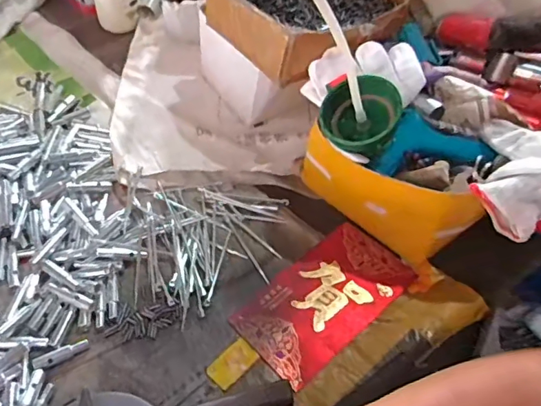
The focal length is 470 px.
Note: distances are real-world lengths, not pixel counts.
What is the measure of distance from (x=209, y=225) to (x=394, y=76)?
0.743ft

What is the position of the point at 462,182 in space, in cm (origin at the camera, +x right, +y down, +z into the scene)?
(15.1, -1.5, 41.7)

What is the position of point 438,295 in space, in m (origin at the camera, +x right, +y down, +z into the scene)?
(0.149, 0.086, 0.459)

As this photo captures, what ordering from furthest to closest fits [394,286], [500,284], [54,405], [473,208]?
[500,284]
[394,286]
[473,208]
[54,405]

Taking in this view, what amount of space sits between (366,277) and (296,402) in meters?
0.14

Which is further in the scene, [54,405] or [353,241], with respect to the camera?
[353,241]

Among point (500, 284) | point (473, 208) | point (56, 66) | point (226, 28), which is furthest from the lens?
point (500, 284)

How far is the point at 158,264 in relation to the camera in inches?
17.74

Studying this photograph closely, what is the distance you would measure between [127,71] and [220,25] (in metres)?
0.18

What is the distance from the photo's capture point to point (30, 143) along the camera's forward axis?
20.27 inches

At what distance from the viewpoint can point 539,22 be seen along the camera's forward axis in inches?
22.05

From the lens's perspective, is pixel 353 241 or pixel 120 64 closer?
pixel 353 241

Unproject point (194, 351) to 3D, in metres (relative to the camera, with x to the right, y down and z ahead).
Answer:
(-0.070, 0.132, 0.404)

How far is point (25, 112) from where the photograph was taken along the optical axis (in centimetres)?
55.8

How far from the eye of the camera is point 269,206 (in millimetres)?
511

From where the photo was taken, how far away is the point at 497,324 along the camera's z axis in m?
1.00

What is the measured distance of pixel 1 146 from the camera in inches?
19.55

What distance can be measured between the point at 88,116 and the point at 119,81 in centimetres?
7.7

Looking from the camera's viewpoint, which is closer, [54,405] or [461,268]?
[54,405]

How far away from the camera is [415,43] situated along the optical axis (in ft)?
1.99

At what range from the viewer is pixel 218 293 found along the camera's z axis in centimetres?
44.3

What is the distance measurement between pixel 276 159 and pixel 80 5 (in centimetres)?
42.8

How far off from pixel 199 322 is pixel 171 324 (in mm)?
26
